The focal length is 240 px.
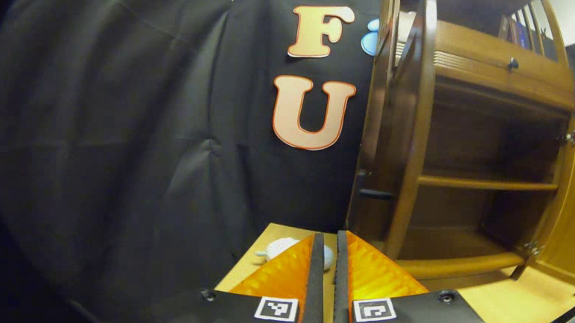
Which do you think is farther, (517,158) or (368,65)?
(368,65)

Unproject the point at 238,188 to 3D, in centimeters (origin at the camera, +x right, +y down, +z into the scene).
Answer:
(-22.2, 14.3, 106.0)

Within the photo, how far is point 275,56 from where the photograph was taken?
3.092 feet

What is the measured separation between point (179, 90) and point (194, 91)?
0.079 metres

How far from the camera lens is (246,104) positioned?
101.9 cm

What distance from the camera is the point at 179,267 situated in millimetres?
833

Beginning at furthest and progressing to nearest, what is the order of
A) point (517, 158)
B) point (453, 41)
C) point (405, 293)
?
point (517, 158) → point (453, 41) → point (405, 293)

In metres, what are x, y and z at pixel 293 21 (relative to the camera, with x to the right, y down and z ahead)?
(0.004, -0.706, 0.902)

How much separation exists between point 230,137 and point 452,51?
0.895 metres

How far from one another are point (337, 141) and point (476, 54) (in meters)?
0.647

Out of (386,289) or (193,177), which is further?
(193,177)

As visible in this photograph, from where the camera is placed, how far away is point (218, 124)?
98.4 cm

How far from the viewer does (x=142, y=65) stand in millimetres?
575

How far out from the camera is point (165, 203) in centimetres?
81.1

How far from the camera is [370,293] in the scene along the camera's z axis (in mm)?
73

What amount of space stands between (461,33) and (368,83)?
0.518 m

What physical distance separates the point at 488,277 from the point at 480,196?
0.392 m

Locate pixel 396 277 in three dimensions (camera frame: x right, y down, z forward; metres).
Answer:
(0.041, 0.057, 0.081)

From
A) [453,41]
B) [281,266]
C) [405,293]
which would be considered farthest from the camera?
[453,41]

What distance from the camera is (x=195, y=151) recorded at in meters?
0.919

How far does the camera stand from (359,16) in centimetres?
83.4

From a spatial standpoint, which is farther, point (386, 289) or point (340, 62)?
point (340, 62)

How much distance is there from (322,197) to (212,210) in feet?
1.579
